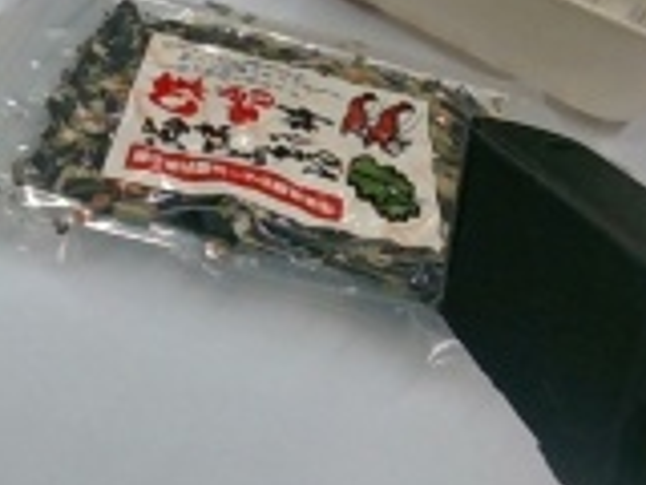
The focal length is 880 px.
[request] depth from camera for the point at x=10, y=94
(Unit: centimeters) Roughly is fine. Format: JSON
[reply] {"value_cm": 31}
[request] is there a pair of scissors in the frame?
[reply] No, there are no scissors in view.
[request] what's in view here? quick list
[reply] Clear labelled food packet, black gripper finger, pale container edge, white surface
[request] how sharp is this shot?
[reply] It's soft and low-res, so the small print on the label can't be read.
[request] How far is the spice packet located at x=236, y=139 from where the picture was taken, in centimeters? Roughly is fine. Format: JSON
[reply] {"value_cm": 33}
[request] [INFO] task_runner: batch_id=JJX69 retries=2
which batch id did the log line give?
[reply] JJX69
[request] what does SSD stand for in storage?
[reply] Solid-state drive
